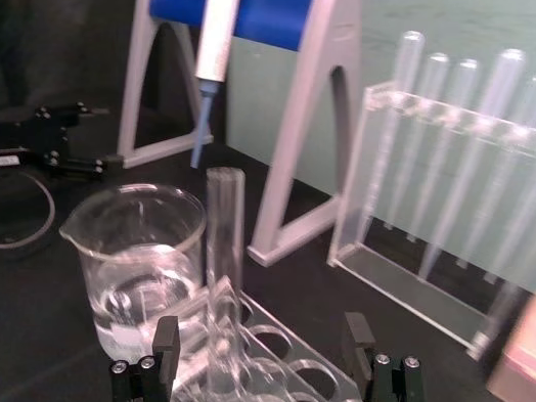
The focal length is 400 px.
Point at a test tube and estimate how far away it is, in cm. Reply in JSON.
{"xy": [509, 63], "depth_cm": 26.0}
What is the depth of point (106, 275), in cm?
25.9
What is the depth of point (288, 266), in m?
0.424
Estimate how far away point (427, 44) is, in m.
0.654
